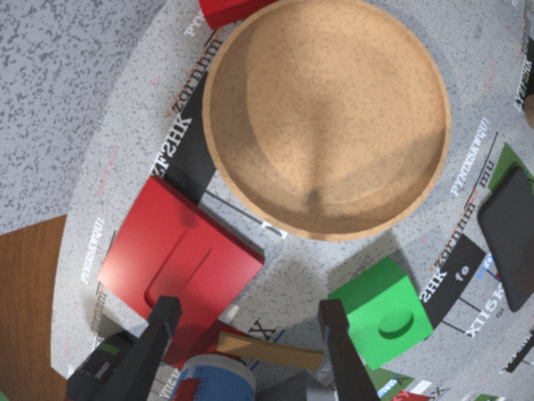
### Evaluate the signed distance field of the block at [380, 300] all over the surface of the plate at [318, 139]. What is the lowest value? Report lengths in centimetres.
about 2.8cm

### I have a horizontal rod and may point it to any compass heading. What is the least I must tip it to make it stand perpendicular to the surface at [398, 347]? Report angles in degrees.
about 90 degrees

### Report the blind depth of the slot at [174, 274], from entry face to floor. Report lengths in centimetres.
about 0.4cm

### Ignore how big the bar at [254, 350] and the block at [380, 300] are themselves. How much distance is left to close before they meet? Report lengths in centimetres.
about 3.0cm

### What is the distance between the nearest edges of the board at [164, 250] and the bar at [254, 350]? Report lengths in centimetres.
about 1.1cm

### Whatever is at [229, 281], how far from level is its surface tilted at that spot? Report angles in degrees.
about 0 degrees

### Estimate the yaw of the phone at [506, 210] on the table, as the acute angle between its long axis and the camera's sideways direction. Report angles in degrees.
about 49 degrees

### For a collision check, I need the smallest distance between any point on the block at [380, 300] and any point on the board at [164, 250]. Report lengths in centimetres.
about 5.4cm

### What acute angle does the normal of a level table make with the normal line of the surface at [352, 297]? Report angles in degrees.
about 90 degrees

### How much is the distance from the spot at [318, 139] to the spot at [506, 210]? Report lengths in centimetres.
about 17.4cm

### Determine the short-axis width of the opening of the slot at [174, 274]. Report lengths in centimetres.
about 2.3cm

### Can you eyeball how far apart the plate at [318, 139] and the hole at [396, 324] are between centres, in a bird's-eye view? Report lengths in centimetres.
about 14.0cm

